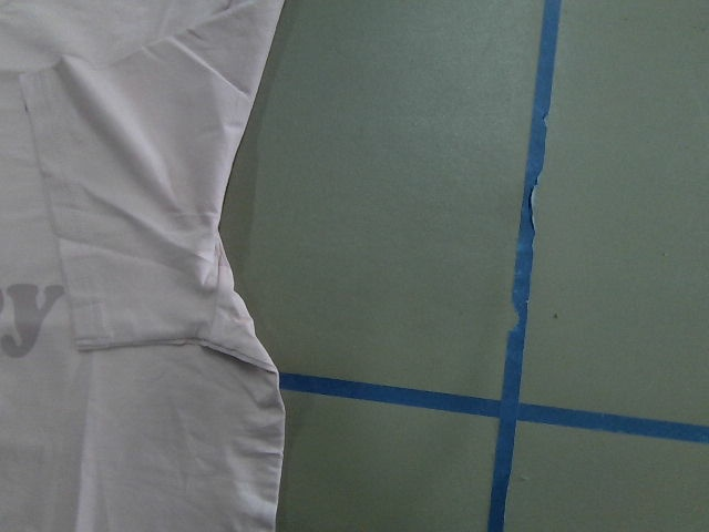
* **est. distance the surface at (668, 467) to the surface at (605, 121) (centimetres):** 20.4
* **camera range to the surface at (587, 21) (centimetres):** 31.4
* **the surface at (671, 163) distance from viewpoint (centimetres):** 30.5
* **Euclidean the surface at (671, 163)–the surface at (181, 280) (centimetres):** 30.0
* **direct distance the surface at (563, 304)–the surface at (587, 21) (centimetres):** 17.4
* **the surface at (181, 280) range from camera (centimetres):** 30.1
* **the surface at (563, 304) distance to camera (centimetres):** 30.0
